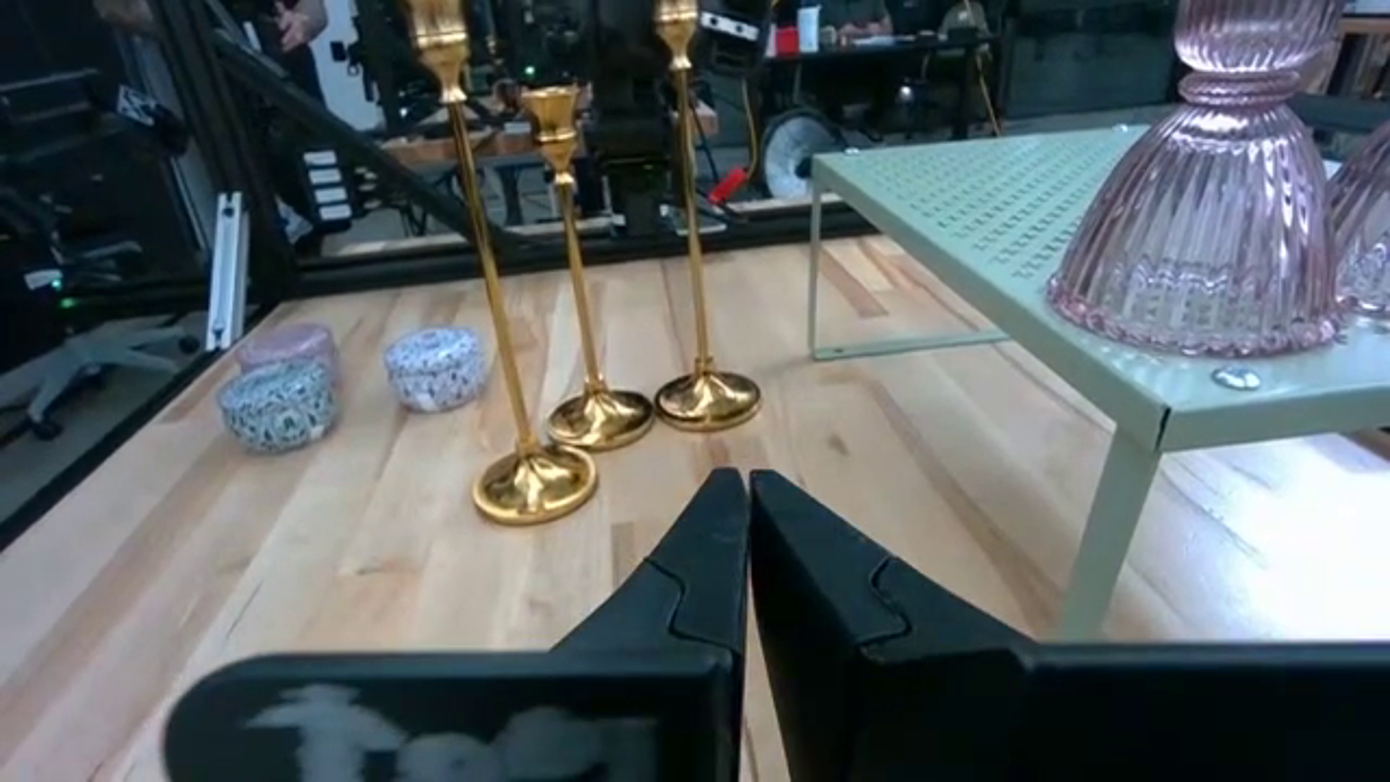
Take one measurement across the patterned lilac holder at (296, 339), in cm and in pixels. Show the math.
Real size ≈ 6.4 cm
Opposite edges: (243, 343), (338, 355)
Apparent size = √((338 - 243)² + (355 - 343)²) = 96 px
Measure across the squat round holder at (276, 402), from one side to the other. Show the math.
Real size ≈ 5.5 cm
Opposite edges: (269, 366), (290, 449)
Apparent size = √((290 - 269)² + (449 - 366)²) = 86 px
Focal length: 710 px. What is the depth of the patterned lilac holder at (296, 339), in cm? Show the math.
Depth = focal length · real size / apparent size = 710 · 6.4 / 96 = 47.3 cm
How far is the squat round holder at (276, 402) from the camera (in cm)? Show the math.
Depth = focal length · real size / apparent size = 710 · 5.5 / 86 = 45.4 cm
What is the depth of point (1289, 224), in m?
0.169
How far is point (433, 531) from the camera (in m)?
0.357
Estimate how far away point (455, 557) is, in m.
0.338
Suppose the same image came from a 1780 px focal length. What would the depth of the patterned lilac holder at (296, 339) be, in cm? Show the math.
Depth = focal length · real size / apparent size = 1780 · 6.4 / 96 = 118.7 cm
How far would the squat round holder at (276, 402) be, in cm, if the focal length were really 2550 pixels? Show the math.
Depth = focal length · real size / apparent size = 2550 · 5.5 / 86 = 163.1 cm
